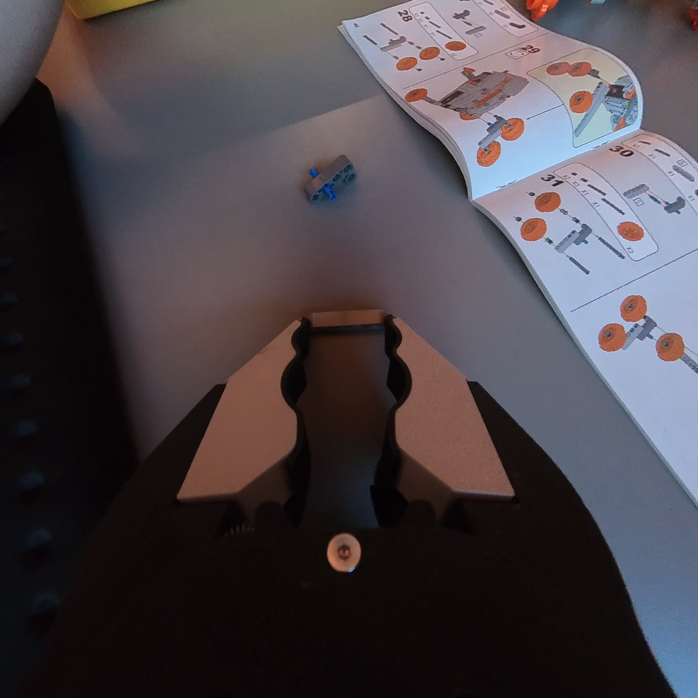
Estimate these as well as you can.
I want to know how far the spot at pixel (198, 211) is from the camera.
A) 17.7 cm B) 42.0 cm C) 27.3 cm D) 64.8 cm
A)
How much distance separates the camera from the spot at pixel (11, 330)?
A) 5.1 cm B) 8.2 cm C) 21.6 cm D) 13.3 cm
D)
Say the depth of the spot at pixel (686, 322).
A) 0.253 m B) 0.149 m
B)
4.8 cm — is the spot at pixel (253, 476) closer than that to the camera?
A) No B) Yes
A)
